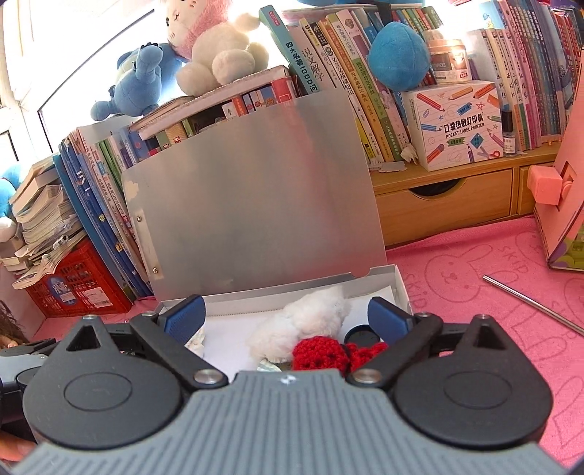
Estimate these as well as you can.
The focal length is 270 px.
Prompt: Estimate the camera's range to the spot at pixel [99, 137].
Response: 30.7cm

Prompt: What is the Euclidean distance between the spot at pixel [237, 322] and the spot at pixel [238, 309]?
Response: 1.5cm

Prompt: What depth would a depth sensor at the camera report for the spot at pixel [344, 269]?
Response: 28.9cm

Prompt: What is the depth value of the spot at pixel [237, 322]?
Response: 30.2cm

